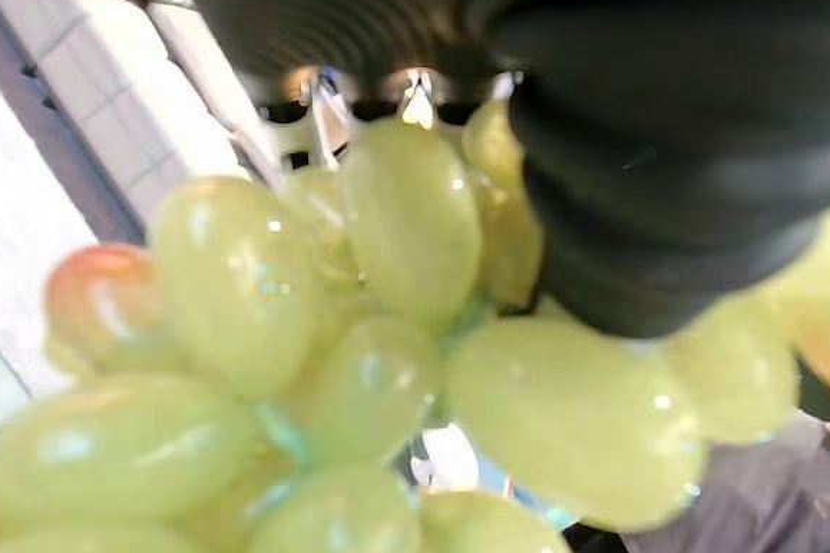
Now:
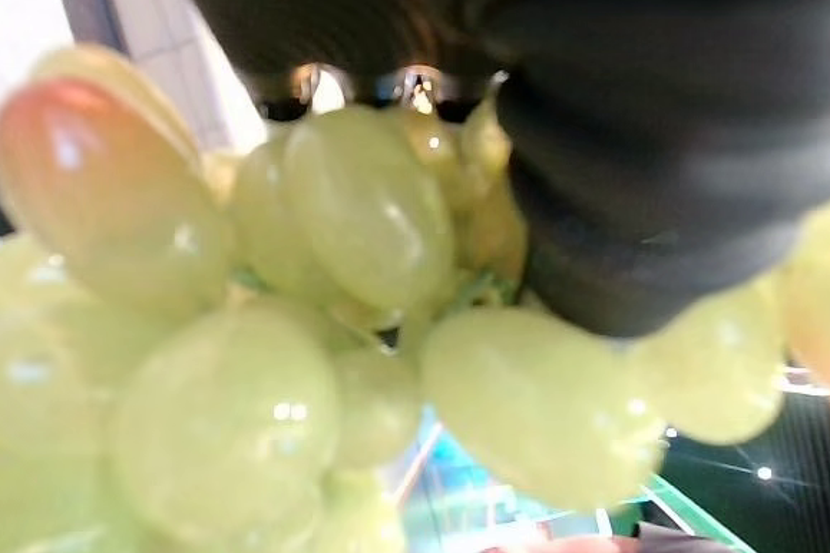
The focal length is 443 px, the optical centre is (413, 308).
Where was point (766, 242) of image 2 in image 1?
on the gripper
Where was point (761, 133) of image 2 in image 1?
on the gripper
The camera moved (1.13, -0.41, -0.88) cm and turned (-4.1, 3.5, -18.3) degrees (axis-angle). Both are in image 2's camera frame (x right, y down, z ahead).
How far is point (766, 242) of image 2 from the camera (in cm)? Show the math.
Match in image 1: it moves with the camera, so can't triangulate
Estimated depth ≈ 5.8 cm
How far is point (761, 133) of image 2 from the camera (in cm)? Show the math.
Match in image 1: it moves with the camera, so can't triangulate
Estimated depth ≈ 4.7 cm
